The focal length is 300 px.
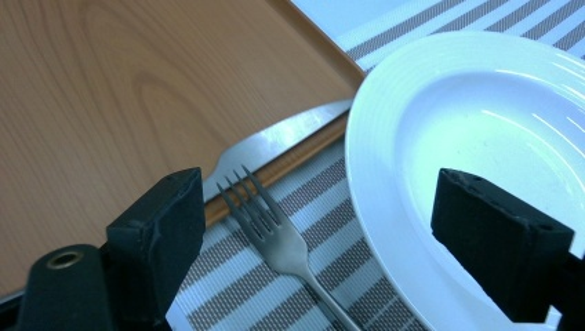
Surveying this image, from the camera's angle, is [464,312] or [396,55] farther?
[396,55]

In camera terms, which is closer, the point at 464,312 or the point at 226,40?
the point at 464,312

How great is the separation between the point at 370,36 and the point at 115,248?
238 mm

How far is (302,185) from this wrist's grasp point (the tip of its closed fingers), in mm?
69

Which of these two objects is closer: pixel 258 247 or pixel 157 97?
pixel 258 247

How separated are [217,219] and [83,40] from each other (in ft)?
0.543

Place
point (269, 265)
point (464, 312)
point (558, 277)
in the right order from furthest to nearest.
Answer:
point (269, 265) > point (464, 312) > point (558, 277)

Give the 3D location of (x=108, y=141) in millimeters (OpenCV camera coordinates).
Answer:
(-110, -14, 179)

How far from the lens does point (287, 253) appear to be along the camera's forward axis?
0.162 meters

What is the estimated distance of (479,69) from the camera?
0.648 ft

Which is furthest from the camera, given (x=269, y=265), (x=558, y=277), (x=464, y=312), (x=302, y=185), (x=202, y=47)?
(x=202, y=47)

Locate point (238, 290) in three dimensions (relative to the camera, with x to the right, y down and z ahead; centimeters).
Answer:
(-2.8, 6.5, 15.5)

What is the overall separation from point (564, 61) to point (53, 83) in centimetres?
33.9

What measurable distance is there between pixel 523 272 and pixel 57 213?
0.201 metres

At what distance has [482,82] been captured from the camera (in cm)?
20.0

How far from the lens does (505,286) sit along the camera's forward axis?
7.1cm

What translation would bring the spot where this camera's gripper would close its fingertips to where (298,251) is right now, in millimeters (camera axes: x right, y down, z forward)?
(-5, 40, 50)

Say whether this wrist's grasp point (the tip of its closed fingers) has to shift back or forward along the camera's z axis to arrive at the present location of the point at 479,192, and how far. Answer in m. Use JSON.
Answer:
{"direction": "back", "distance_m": 0.032}

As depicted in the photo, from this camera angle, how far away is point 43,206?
0.529ft

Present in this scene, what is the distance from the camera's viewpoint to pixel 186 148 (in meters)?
0.181

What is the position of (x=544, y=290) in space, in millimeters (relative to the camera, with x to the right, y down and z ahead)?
(57, 28, 68)

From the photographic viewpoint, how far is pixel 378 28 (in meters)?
0.246

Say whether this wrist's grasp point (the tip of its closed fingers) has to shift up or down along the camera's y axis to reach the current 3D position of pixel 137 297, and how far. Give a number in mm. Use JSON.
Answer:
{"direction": "down", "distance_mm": 23}

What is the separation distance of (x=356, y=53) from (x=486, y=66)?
0.089 metres

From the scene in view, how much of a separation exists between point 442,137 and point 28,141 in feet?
0.834

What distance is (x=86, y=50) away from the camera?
0.206 meters

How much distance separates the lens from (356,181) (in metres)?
0.147
